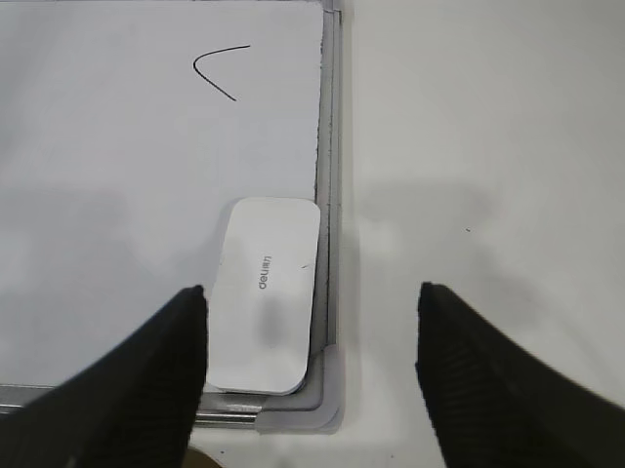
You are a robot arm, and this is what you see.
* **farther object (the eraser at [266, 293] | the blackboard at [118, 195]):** The blackboard.
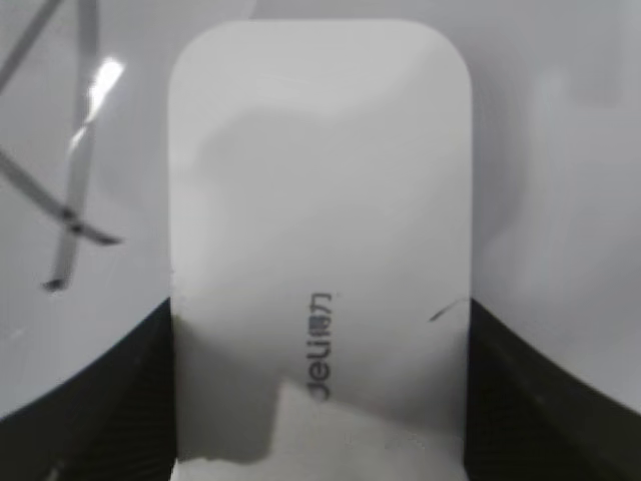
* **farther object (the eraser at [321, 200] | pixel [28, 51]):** Pixel [28, 51].
